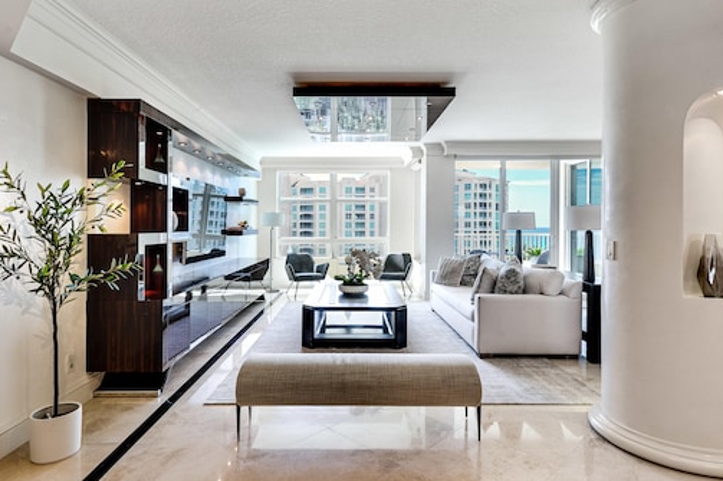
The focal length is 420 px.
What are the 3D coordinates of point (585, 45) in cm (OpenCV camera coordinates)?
(166, -146, 326)

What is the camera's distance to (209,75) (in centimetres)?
370

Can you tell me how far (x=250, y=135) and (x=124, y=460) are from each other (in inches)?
192

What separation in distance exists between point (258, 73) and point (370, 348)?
286 cm

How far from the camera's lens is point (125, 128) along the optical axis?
2988 millimetres

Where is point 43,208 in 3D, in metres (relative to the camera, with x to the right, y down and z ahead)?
(-1.68, -0.17, 2.12)

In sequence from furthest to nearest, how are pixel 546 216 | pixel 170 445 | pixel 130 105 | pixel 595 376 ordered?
pixel 546 216 → pixel 595 376 → pixel 130 105 → pixel 170 445

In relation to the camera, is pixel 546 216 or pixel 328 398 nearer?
pixel 328 398

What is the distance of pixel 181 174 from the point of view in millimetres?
4177

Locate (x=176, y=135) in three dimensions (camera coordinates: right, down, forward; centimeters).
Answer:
(-171, -97, 376)

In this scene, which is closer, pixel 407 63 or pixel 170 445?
pixel 170 445

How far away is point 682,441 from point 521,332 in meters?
1.84

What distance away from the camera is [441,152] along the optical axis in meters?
7.23

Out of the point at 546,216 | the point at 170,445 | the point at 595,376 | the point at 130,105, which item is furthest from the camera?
the point at 546,216

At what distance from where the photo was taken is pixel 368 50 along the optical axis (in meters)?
3.23

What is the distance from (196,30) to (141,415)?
2.69 metres

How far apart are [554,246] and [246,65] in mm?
6276

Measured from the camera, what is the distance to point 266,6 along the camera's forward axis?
2.52 m

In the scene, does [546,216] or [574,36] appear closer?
[574,36]

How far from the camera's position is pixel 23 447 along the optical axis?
2.43 m

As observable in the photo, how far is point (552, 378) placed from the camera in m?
3.78

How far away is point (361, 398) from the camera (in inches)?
102

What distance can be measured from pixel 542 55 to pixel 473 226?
4405mm
